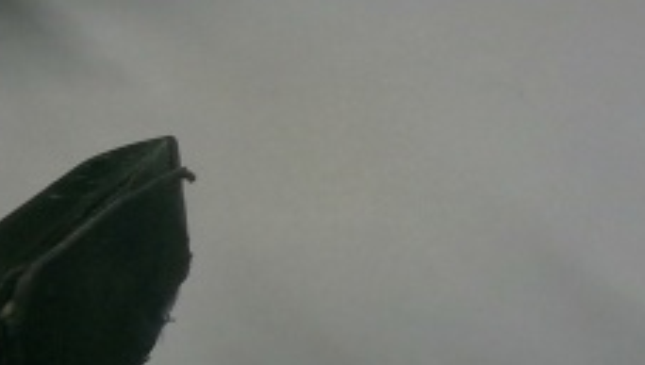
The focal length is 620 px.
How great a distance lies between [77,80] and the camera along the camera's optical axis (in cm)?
27.1

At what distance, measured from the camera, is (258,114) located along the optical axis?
0.248 meters

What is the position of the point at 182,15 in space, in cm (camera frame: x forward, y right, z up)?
(30.6, -6.7, 8.1)

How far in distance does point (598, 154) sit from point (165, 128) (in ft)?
0.540

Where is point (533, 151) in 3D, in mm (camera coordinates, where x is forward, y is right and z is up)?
(222, 79, 11)

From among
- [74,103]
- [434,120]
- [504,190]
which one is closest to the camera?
[504,190]

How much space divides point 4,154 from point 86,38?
0.079 metres

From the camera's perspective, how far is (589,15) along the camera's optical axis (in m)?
0.289

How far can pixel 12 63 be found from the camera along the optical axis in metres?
0.283

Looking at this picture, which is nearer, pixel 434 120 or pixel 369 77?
pixel 434 120

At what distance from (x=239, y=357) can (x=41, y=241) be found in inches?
4.52

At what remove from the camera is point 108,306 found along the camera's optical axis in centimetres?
7.3

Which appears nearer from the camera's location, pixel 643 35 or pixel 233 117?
pixel 233 117

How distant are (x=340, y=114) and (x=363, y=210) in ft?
0.172

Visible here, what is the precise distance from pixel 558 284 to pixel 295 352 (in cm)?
7.9

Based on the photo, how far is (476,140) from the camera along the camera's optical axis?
8.99 inches

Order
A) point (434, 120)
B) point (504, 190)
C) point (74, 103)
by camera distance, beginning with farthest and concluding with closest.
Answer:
point (74, 103), point (434, 120), point (504, 190)

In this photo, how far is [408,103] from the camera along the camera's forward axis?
0.810ft

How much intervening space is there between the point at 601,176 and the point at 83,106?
0.201m

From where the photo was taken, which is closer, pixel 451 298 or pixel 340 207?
pixel 451 298

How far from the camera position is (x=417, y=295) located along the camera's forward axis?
0.182 metres

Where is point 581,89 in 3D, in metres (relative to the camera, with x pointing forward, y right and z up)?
(0.247, 0.110, 0.039)

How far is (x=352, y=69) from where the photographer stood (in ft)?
0.874
